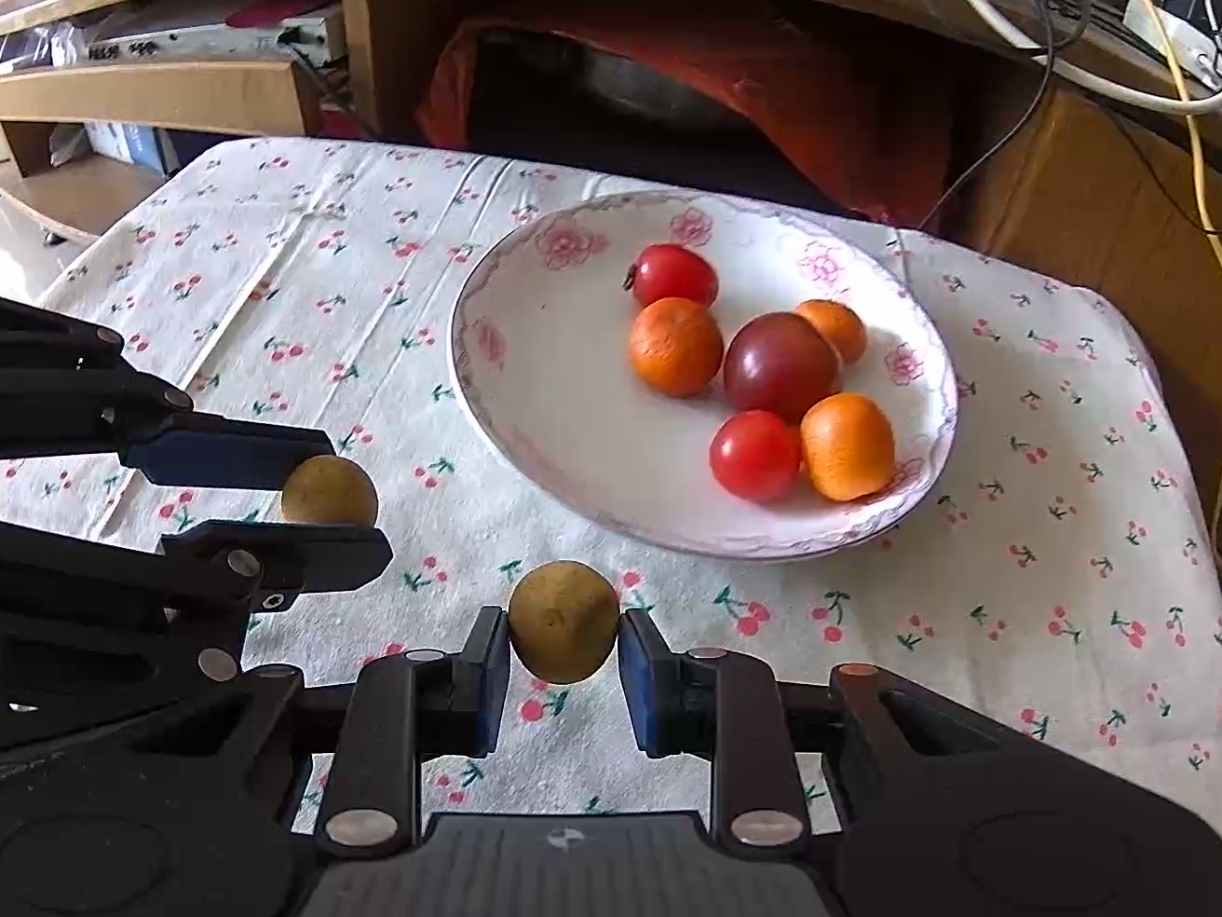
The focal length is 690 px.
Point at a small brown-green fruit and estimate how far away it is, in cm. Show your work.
Position in the image: (563, 606)
Edges: (563, 561), (563, 683)
Size in the image = 683 − 561 = 122 px
Real size ≈ 2.6 cm
Distance = focal length × real size / size in the image = 690 × 2.6 / 122 = 14.7 cm
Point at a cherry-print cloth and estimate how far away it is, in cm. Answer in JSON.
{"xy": [289, 281], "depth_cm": 29.2}
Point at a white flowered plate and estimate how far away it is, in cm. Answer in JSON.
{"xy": [543, 315], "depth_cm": 26.7}
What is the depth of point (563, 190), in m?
0.336
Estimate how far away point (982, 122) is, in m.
0.404
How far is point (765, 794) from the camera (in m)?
0.062
